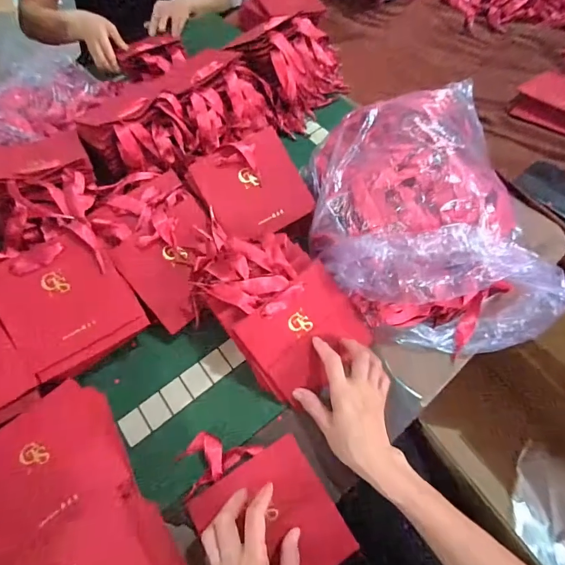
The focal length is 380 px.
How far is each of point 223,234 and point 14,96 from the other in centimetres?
45.7

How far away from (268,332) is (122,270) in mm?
212

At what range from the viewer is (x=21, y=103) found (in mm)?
657

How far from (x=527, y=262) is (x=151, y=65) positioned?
73.6 centimetres

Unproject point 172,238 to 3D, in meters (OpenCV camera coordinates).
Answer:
(-0.149, -0.061, 0.522)

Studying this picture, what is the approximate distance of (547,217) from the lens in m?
0.57

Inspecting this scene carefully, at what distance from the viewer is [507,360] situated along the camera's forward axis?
0.89 m

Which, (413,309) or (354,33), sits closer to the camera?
(413,309)

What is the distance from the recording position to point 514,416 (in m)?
0.90

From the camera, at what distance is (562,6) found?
0.79m

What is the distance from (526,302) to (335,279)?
244 mm

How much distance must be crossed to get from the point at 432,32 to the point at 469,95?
39.8cm

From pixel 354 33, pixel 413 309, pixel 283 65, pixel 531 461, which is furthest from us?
pixel 354 33

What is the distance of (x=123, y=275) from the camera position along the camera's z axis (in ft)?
1.66

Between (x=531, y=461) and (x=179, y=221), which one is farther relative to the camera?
(x=531, y=461)

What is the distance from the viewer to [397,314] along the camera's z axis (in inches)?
19.31

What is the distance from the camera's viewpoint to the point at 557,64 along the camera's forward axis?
0.73 meters

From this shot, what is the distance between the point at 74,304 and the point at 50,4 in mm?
769

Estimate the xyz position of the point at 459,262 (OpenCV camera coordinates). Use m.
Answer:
(0.209, -0.024, 0.443)

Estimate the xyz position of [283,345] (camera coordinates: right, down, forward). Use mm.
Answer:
(2, 77, 473)

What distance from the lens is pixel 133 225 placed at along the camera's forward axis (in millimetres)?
527

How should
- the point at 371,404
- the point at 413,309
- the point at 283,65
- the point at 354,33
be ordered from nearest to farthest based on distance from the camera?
the point at 371,404, the point at 413,309, the point at 283,65, the point at 354,33

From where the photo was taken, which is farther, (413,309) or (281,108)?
(281,108)
